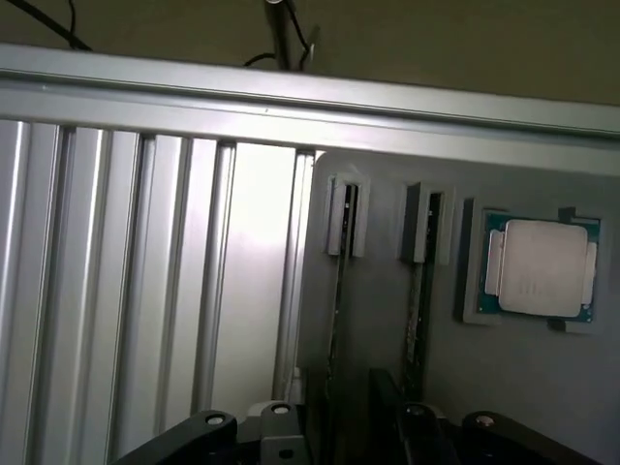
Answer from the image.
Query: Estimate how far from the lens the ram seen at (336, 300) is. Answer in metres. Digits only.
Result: 0.182
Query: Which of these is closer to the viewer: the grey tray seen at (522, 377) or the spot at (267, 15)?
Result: grey tray seen at (522, 377)
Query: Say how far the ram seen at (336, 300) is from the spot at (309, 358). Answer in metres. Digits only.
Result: 0.031
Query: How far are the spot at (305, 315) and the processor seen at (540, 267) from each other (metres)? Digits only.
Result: 0.109
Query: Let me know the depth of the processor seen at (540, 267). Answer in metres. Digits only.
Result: 0.170
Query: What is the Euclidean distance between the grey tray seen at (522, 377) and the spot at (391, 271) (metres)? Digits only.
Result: 0.082
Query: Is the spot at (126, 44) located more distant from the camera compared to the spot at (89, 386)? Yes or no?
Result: Yes
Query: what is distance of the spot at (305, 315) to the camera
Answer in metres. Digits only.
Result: 0.183
